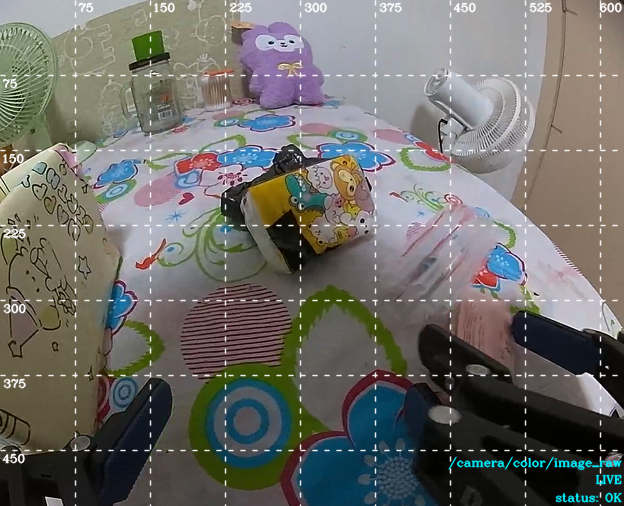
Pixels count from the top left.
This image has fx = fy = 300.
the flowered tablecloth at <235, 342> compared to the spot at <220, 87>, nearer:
The flowered tablecloth at <235, 342>.
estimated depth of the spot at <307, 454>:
4in.
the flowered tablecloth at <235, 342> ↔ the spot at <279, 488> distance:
3in.
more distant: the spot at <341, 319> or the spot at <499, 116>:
The spot at <499, 116>.
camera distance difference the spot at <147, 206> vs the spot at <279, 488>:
6in.
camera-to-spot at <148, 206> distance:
9in.
